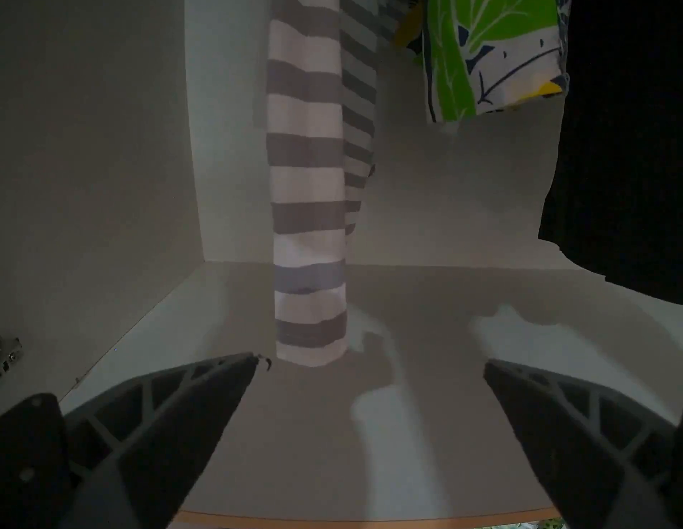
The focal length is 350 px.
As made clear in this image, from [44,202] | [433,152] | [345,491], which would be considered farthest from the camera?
[433,152]

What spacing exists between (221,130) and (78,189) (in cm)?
30.9

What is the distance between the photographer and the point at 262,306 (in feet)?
1.821

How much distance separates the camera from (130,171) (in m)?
0.462

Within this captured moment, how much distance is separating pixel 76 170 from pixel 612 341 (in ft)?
2.352

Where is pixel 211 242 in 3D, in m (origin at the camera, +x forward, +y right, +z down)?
(0.706, -0.262, -0.043)

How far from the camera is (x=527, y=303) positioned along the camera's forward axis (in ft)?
1.815

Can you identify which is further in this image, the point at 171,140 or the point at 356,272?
the point at 356,272

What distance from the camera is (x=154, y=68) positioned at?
1.608 feet

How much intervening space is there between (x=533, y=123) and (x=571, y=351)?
409 mm

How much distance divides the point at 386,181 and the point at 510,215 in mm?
257

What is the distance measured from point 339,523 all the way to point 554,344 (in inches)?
14.38

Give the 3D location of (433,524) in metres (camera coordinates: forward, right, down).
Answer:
(0.232, 0.066, 0.192)

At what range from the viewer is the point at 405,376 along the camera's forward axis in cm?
39.0

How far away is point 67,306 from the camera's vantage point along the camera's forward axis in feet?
1.163

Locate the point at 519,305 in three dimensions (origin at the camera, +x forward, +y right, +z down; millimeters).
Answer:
(548, 294, 68)

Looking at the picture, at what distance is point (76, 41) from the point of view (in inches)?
12.75

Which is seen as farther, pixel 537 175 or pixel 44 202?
pixel 537 175

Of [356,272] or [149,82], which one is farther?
[356,272]

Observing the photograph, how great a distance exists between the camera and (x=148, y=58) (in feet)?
1.540

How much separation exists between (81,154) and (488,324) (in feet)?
1.858

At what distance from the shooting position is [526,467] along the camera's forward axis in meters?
0.268

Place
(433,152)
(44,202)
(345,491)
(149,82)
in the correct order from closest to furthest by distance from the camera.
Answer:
(345,491) → (44,202) → (149,82) → (433,152)
